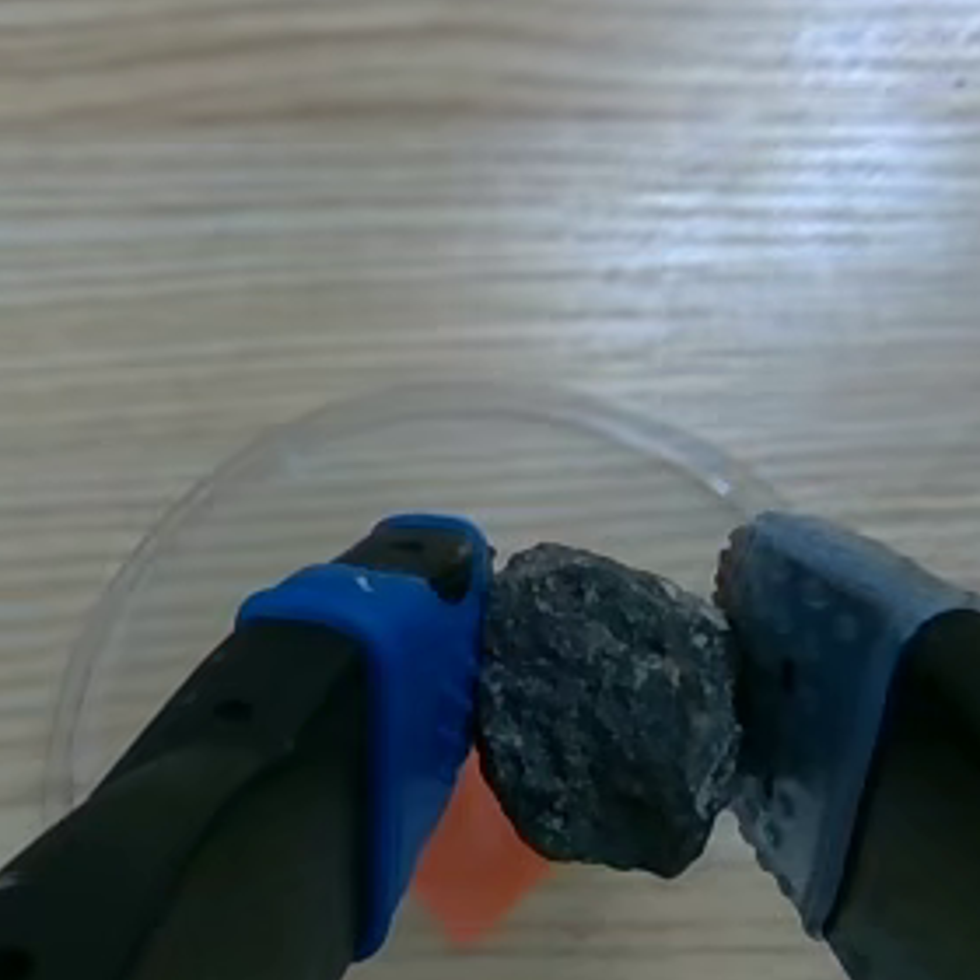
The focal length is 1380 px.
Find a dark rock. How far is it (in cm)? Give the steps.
Pixel: (603, 691)
Edges: (583, 860), (630, 570)
Size in the image = √((630 − 583)² + (860 − 570)²) = 294 px
Real size ≈ 2.8 cm
Depth = focal length × real size ÷ size in the image = 1380 × 2.8 ÷ 294 = 13.1 cm
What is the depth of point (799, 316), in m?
0.161
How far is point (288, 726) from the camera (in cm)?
10.1
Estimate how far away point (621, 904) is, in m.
0.154
